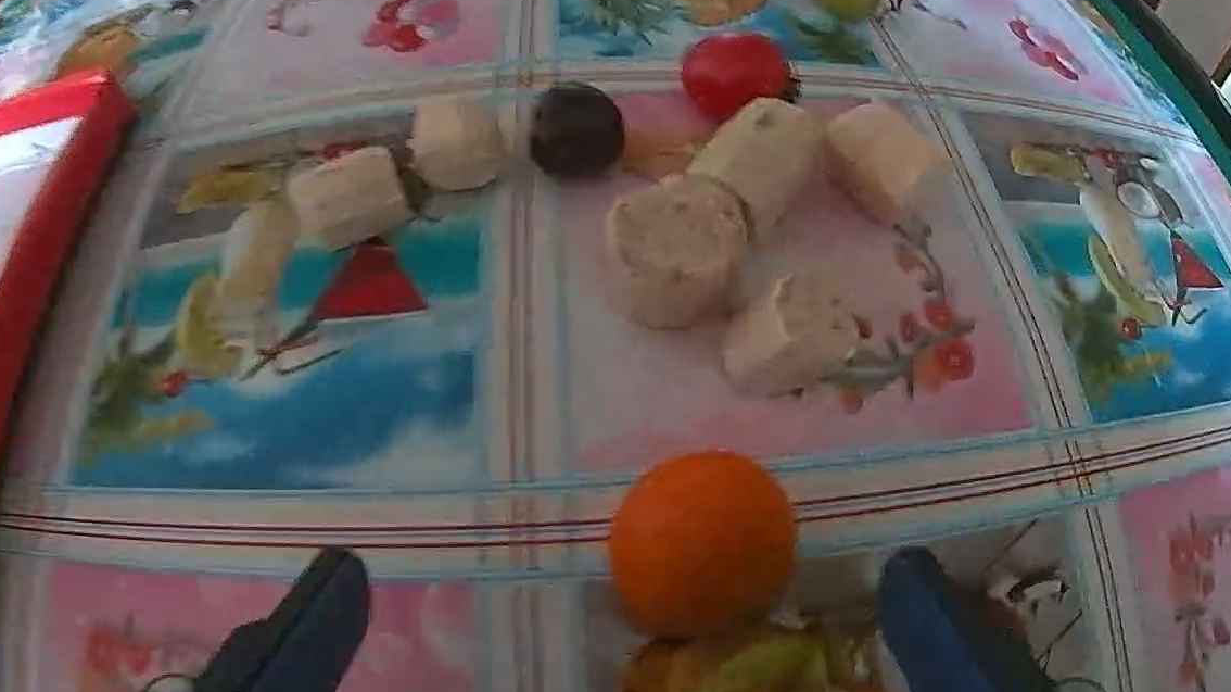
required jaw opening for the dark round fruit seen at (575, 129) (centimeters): 2.6
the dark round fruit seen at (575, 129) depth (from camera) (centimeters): 17.1
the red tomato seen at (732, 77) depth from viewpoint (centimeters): 18.1
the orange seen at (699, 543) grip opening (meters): 0.035
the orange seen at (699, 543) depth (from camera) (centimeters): 10.9
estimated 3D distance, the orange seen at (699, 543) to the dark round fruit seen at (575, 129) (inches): 4.5
